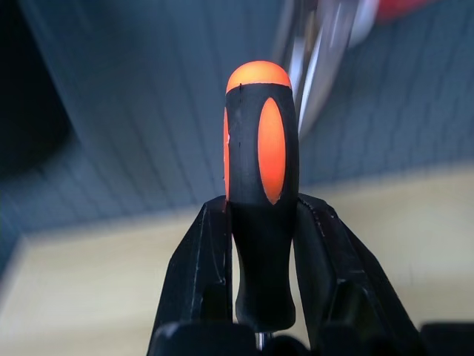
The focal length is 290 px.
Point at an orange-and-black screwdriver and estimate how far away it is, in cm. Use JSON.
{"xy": [261, 124], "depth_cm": 8.6}
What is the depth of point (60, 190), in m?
0.291
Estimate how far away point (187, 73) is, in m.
0.207
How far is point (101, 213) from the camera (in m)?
0.320
